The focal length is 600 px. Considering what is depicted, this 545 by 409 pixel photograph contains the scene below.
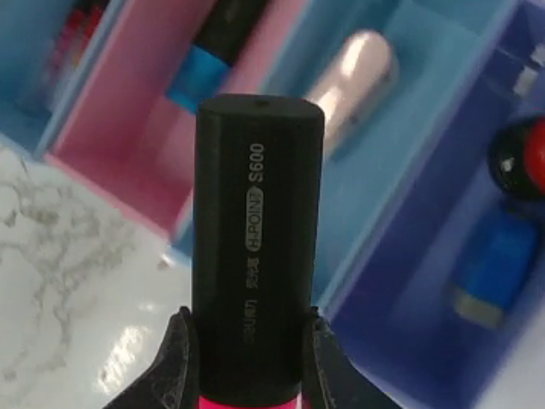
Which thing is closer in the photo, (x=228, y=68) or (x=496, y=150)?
(x=496, y=150)

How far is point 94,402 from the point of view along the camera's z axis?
0.36 meters

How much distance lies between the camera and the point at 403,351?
12.51 inches

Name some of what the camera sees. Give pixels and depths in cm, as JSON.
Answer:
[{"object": "pink bin", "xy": [124, 130], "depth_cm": 33.7}, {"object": "pink highlighter", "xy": [257, 230], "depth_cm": 12.3}]

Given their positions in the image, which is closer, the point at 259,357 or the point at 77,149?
the point at 259,357

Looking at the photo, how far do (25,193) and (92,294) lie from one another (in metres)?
0.08

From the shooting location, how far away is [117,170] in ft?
1.08

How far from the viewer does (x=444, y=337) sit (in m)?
0.31

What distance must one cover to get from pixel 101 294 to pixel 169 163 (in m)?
0.09

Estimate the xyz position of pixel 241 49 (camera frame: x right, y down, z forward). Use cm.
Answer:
(-1.7, -8.3, 32.9)

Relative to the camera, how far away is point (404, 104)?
318mm

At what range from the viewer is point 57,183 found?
0.37m

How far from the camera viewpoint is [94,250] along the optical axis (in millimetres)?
361

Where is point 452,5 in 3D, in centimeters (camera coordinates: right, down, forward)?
(8.5, -9.3, 28.9)

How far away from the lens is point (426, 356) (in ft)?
1.03

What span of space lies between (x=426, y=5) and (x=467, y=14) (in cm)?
2.7

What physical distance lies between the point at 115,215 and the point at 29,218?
0.06 m

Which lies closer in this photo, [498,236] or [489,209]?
[498,236]
